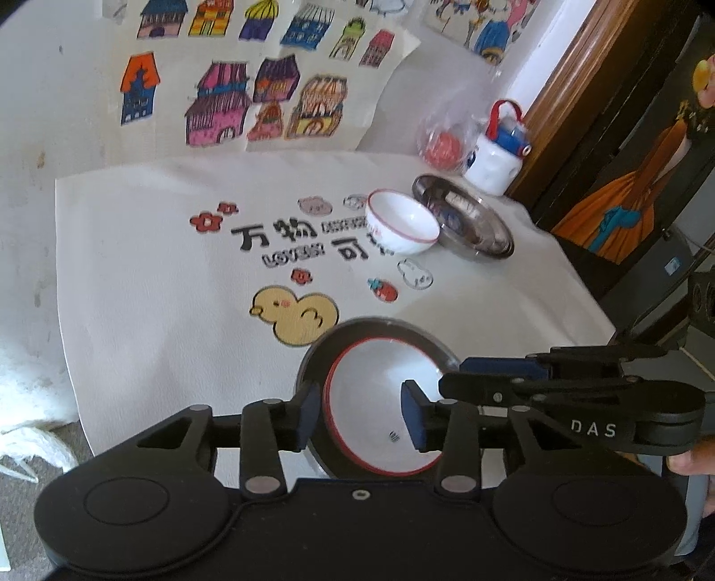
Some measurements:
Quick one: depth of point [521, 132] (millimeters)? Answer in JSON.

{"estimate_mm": 514}

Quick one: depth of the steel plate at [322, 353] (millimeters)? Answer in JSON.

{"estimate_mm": 180}

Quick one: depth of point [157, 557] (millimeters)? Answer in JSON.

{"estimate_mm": 34}

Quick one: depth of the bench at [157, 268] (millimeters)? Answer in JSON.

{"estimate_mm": 234}

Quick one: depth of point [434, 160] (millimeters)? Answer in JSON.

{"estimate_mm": 554}

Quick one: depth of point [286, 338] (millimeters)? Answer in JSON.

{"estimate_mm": 248}

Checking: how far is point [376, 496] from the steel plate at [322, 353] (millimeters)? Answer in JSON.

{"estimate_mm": 126}

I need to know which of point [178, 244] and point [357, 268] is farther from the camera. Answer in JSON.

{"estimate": "point [357, 268]"}

